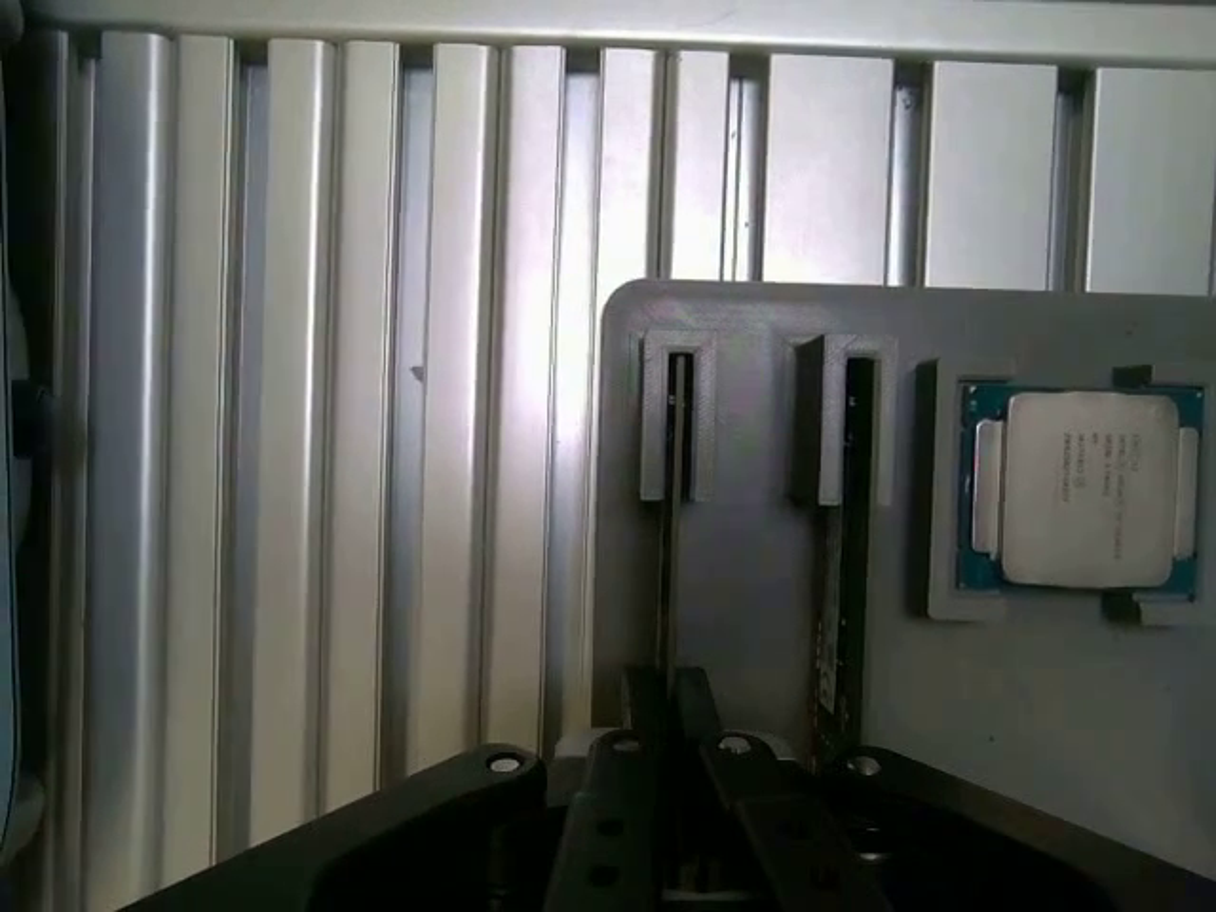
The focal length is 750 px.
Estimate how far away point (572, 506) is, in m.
0.181
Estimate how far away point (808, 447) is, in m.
0.160
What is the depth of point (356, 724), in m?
0.182
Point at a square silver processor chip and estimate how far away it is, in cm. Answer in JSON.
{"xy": [1091, 456], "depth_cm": 15.9}
